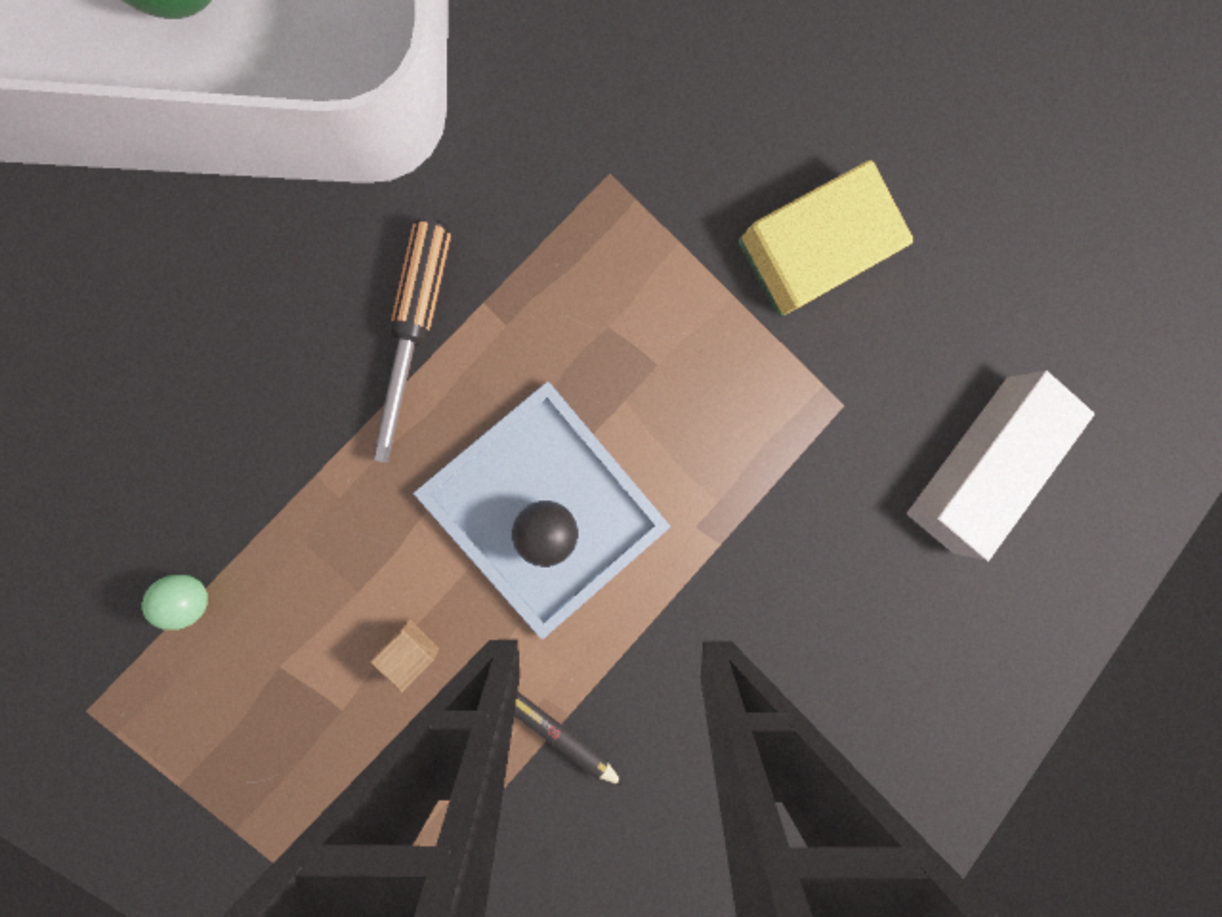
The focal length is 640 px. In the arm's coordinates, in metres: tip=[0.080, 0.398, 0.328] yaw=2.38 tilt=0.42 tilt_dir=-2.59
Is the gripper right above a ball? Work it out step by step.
Ball: pixel (545, 533)
Spot straight below the gripper: (555, 518)
Offset right in the picture ~ -0.006 m
Offset up in the picture ~ -0.008 m
Picture right, in the arm's axes = (cos(yaw), sin(yaw)) = (cos(2.38), sin(2.38)) = (-0.724, 0.690)
Picture up, in the arm's axes = (-sin(yaw), cos(yaw)) = (-0.690, -0.724)
Move = offset right * picture right + offset up * picture up = -0.006 * (-0.724, 0.690) + (-0.008) * (-0.690, -0.724) = (0.010, 0.002) m
New position = tip + move = (0.080, 0.398) + (0.010, 0.002) = (0.090, 0.400) m
Distance to move = sqrt(0.010**2 + 0.002**2) = 0.010 m
Lined up (within 0.02 m)? 0.010 < 0.02, so yes
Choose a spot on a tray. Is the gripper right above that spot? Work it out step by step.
Tray: pixel (531, 470)
Spot straight below the gripper: (555, 518)
Offset right in the picture ~ -0.014 m
Offset up in the picture ~ 0.027 m
Picture right, in the arm's axes = (cos(yaw), sin(yaw)) = (cos(2.38), sin(2.38)) = (-0.724, 0.690)
Picture up, in the arm's axes = (-sin(yaw), cos(yaw)) = (-0.690, -0.724)
Move = offset right * picture right + offset up * picture up = -0.014 * (-0.724, 0.690) + 0.027 * (-0.690, -0.724) = (-0.008, -0.029) m
New position = tip + move = (0.080, 0.398) + (-0.008, -0.029) = (0.072, 0.369) m
Distance to move = sqrt((-0.008)**2 + (-0.029)**2) = 0.030 m
Lined up (within 0.02 m)? 0.030 >= 0.02, so no
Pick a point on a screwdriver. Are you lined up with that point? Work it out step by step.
Screwdriver: pixel (411, 316)
Spot straight below the gripper: (555, 518)
Offset right in the picture ~ -0.084 m
Offset up in the picture ~ 0.117 m
Picture right, in the arm's axes = (cos(yaw), sin(yaw)) = (cos(2.38), sin(2.38)) = (-0.724, 0.690)
Picture up, in the arm's axes = (-sin(yaw), cos(yaw)) = (-0.690, -0.724)
Move = offset right * picture right + offset up * picture up = -0.084 * (-0.724, 0.690) + 0.117 * (-0.690, -0.724) = (-0.020, -0.143) m
New position = tip + move = (0.080, 0.398) + (-0.020, -0.143) = (0.060, 0.255) m
Distance to move = sqrt((-0.020)**2 + (-0.143)**2) = 0.144 m
Lined up (within 0.02 m)? 0.144 >= 0.02, so no
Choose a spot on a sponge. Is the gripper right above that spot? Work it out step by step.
Sponge: pixel (825, 237)
Spot straight below the gripper: (555, 518)
Offset right in the picture ~ 0.166 m
Offset up in the picture ~ 0.172 m
Picture right, in the arm's axes = (cos(yaw), sin(yaw)) = (cos(2.38), sin(2.38)) = (-0.724, 0.690)
Picture up, in the arm's axes = (-sin(yaw), cos(yaw)) = (-0.690, -0.724)
Move = offset right * picture right + offset up * picture up = 0.166 * (-0.724, 0.690) + 0.172 * (-0.690, -0.724) = (-0.239, -0.010) m
New position = tip + move = (0.080, 0.398) + (-0.239, -0.010) = (-0.159, 0.388) m
Distance to move = sqrt((-0.239)**2 + (-0.010)**2) = 0.239 m
Lined up (within 0.02 m)? 0.239 >= 0.02, so no
